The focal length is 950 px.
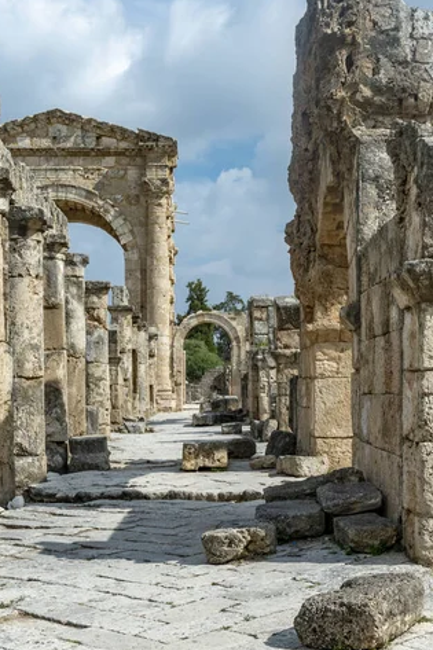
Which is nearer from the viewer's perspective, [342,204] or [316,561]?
[316,561]

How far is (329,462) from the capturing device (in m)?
12.1

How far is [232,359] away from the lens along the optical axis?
45.7 metres

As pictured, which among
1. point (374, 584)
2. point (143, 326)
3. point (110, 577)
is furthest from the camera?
point (143, 326)

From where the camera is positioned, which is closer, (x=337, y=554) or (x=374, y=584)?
(x=374, y=584)

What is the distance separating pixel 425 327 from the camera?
6063 millimetres

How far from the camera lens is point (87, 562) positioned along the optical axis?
709 centimetres

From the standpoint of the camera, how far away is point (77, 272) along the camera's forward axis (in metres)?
16.2

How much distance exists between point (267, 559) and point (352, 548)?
0.62 meters

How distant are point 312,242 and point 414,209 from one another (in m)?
6.16

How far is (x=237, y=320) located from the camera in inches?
1832

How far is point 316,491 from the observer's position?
8.15m

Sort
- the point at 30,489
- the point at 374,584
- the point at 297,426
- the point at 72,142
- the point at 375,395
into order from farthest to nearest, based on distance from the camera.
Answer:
the point at 72,142, the point at 297,426, the point at 30,489, the point at 375,395, the point at 374,584

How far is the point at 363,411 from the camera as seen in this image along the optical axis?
861cm

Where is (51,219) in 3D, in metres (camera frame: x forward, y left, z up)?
(14.23, 2.47, 1.59)

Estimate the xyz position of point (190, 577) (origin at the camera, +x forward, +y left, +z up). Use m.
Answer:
(6.42, 0.18, -1.71)

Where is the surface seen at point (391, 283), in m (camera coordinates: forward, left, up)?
(6.83, -1.25, 0.30)

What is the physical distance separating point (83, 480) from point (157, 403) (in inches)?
953

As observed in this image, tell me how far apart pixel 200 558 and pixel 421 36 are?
18.1ft

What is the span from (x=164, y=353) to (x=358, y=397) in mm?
26544

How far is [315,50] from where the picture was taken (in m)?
10.2

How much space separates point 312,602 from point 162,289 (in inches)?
1172

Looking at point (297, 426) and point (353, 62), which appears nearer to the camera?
point (353, 62)
